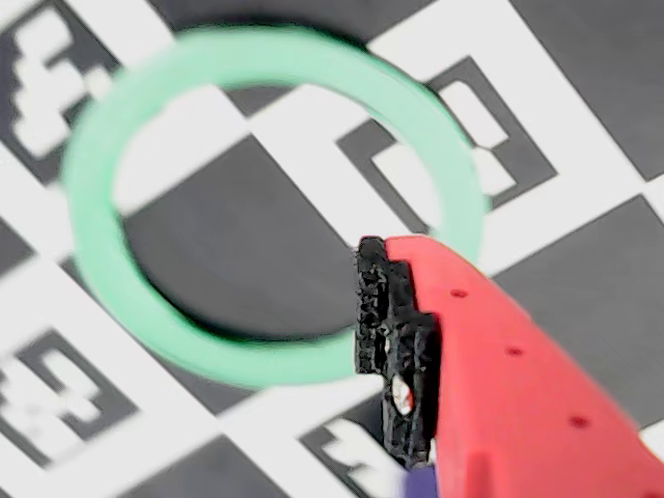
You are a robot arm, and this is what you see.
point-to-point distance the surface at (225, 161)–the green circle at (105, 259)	60 mm
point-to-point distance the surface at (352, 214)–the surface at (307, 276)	29 mm
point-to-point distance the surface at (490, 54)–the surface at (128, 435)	208 mm
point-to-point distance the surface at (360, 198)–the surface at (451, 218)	32 mm
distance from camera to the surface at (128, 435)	279 mm
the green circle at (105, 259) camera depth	244 mm
